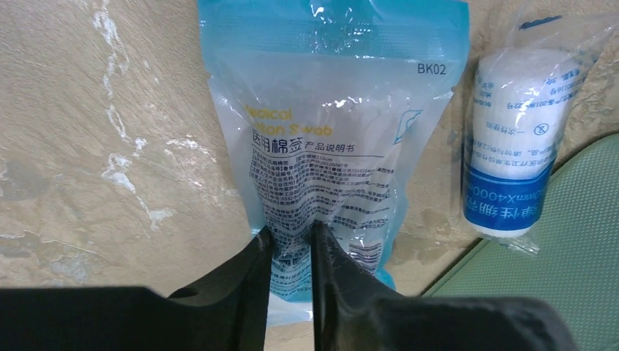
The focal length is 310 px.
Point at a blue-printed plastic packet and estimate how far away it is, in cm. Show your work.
Pixel: (531, 72)
Endpoints: (471, 98), (563, 130)
Apparent size = √((563 − 471)² + (130 − 98)²) = 97 px
Actual size ≈ 3.4 cm
Depth = focal length × actual size ÷ apparent size = 310 × 3.4 ÷ 97 = 10.9 cm
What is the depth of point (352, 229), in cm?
13.6
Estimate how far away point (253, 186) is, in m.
0.126
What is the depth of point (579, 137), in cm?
15.9
